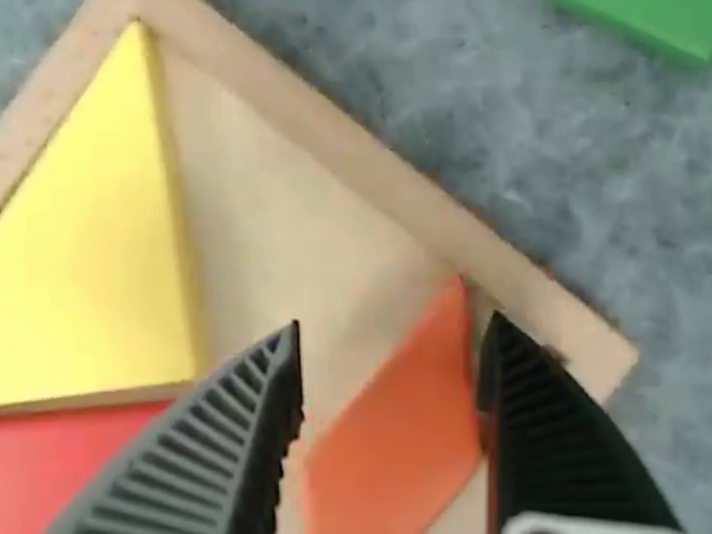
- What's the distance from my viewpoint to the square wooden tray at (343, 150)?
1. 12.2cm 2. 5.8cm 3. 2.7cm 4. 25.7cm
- 1.
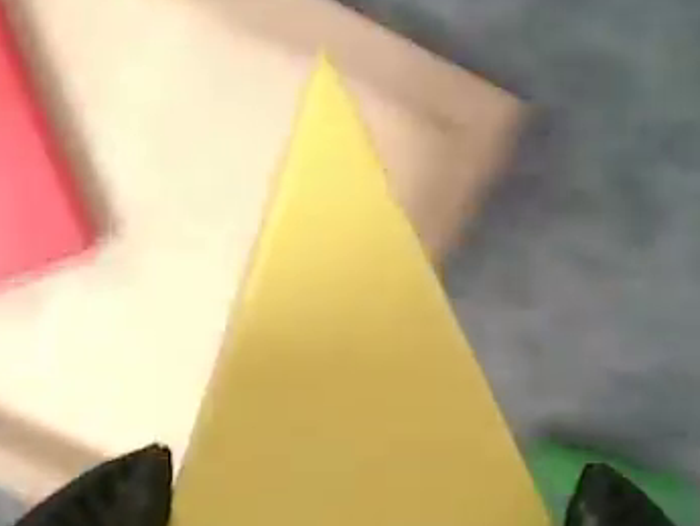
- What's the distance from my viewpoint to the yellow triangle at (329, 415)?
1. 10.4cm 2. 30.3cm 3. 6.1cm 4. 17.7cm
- 1.
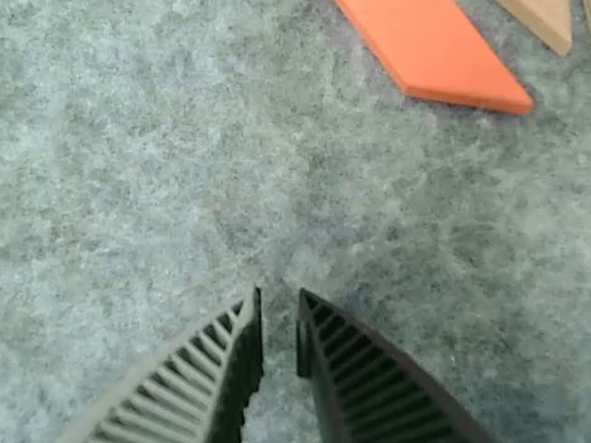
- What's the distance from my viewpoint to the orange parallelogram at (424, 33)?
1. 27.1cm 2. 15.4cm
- 2.
